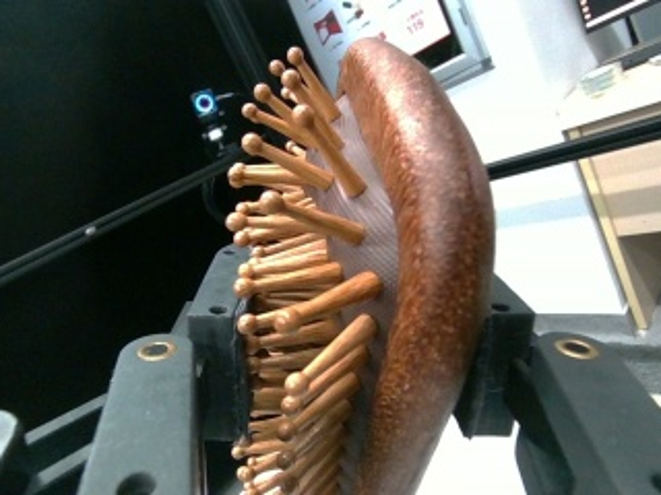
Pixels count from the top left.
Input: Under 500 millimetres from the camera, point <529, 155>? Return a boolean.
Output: false
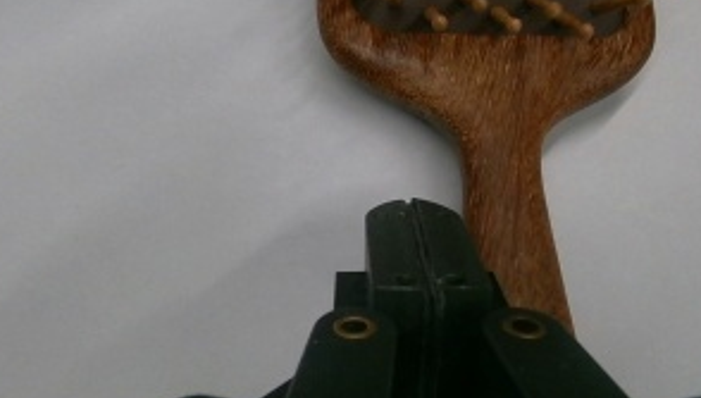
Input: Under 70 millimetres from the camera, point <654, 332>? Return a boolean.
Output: false
